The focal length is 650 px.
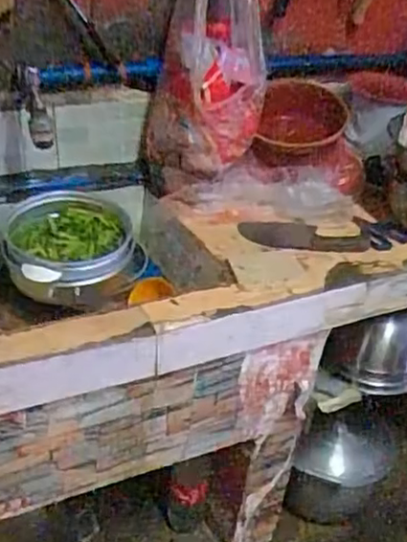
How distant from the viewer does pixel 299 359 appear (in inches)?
47.81

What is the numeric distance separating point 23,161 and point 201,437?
2.046ft

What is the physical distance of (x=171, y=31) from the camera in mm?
1332

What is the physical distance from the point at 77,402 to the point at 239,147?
553 millimetres

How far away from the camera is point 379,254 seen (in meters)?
1.226

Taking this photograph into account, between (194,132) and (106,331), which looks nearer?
(106,331)

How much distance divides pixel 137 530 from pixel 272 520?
0.335 metres

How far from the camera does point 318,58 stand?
4.939 ft

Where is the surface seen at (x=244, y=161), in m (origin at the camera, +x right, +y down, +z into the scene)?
(0.085, -0.213, 1.342)

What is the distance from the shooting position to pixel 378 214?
1.287 m

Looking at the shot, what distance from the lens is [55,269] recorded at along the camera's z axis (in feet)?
3.678

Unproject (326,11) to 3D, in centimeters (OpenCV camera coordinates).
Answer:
(27.1, -55.7, 149.6)

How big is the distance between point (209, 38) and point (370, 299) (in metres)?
0.577

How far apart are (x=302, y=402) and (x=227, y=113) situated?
0.570 meters

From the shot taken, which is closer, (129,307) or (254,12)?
(129,307)

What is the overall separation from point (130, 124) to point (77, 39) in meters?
0.177

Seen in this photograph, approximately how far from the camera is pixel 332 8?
1.546 meters

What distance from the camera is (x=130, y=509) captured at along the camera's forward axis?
1.432m

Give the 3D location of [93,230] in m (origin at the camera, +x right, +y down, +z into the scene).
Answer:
(-0.209, -0.072, 1.273)

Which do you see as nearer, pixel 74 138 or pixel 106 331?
pixel 106 331

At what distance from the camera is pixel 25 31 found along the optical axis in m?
1.168
